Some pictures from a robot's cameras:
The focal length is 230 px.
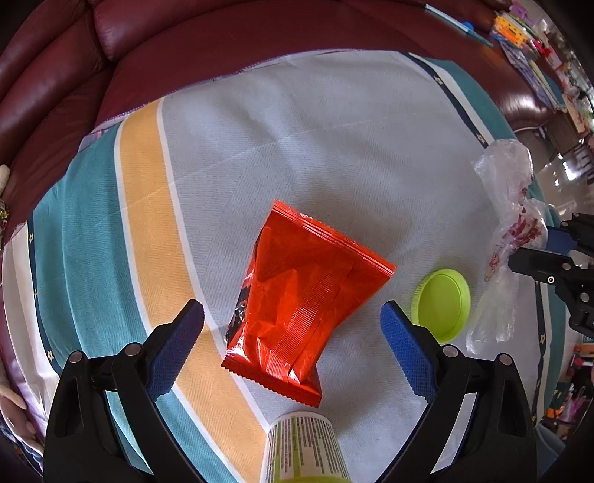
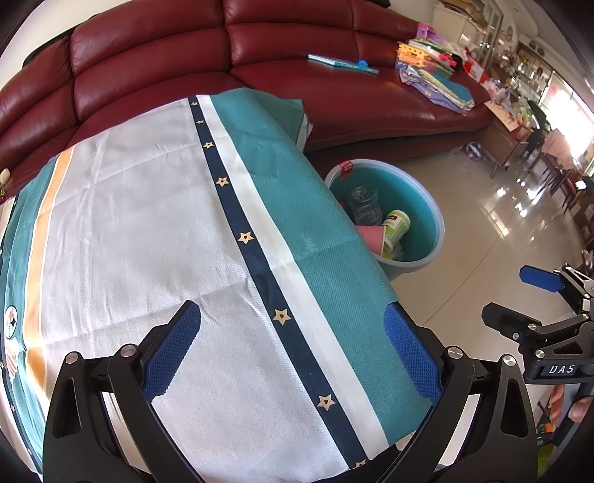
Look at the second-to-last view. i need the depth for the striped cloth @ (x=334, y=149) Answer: Maybe 161 mm.
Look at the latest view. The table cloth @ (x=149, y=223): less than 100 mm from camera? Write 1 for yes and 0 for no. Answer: 0
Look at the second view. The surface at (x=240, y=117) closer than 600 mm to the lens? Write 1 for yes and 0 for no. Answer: 1
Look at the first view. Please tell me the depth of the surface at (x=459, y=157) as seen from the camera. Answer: Estimated at 163 mm.
